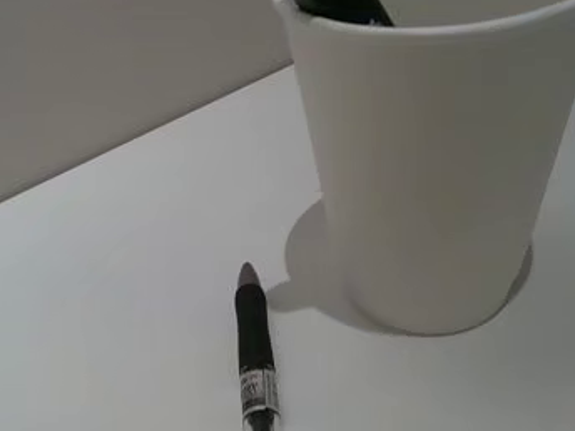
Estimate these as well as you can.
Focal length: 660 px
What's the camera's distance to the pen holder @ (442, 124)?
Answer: 17.4 cm.
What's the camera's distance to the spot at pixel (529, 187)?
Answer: 20.2 cm.
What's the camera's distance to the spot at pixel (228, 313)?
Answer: 26.1 cm.
